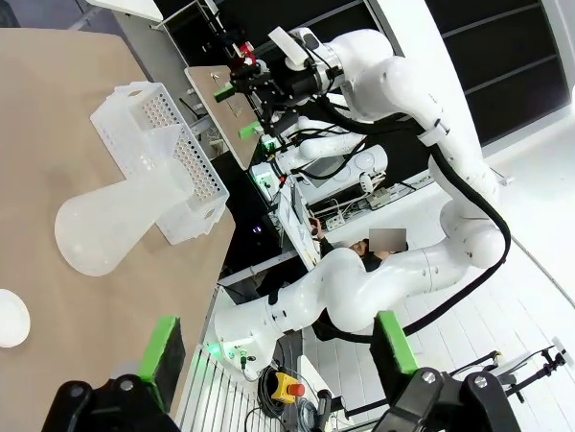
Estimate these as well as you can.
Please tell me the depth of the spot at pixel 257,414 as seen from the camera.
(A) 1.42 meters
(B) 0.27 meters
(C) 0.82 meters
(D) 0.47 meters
C
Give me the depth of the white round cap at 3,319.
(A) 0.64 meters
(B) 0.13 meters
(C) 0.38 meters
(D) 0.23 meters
D
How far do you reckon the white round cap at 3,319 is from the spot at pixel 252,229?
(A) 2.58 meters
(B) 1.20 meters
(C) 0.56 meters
A
